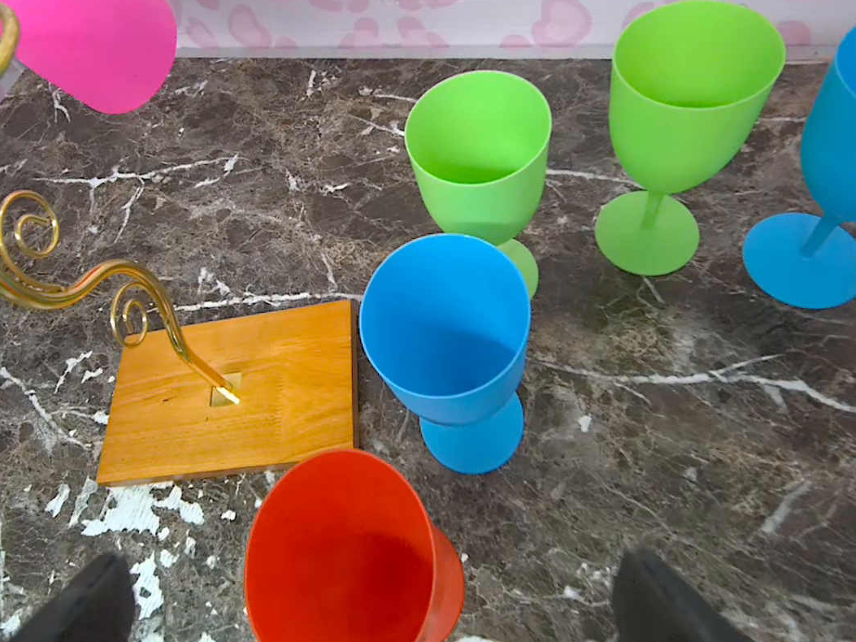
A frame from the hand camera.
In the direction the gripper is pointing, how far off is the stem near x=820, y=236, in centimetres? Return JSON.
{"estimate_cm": 28}
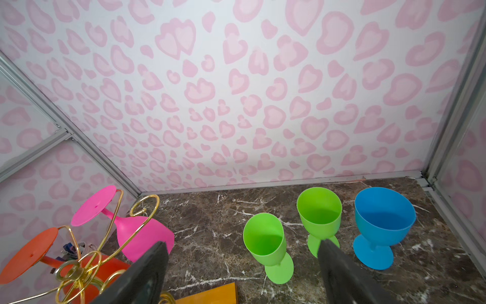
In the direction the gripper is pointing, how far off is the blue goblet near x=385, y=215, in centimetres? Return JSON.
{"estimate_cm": 18}
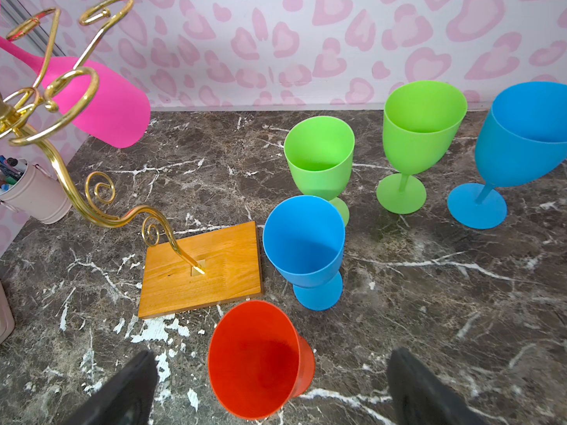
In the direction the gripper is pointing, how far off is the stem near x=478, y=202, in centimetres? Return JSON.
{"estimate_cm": 29}
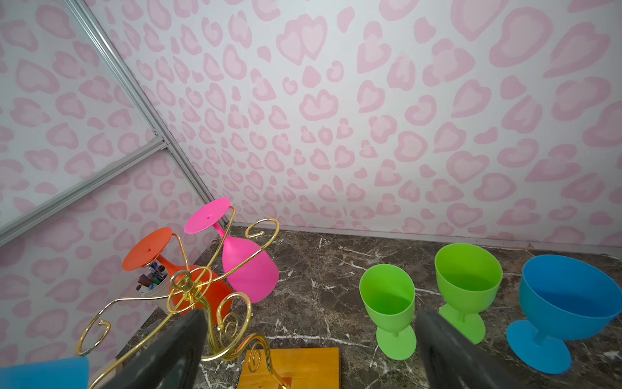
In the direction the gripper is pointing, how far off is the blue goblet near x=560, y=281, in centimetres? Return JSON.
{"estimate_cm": 16}
